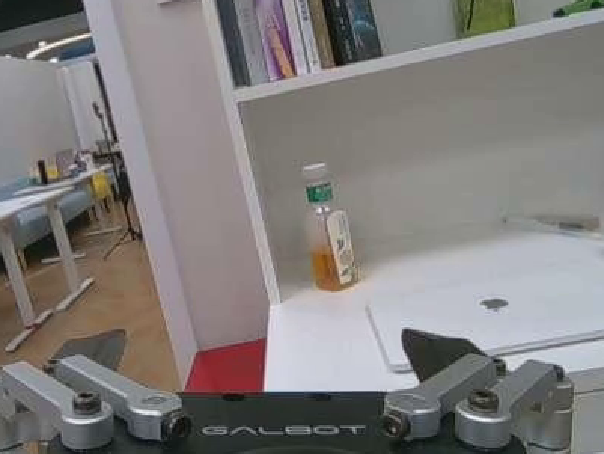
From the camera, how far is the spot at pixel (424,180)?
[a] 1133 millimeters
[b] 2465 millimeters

[a] 1133 millimeters

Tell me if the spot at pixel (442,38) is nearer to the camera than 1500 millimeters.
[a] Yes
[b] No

[a] Yes

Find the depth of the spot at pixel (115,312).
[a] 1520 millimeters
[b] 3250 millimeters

[b] 3250 millimeters

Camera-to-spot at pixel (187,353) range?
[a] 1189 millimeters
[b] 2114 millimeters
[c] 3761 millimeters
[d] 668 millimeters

[a] 1189 millimeters

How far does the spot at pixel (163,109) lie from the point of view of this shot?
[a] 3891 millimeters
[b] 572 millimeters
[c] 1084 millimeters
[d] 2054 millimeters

[c] 1084 millimeters

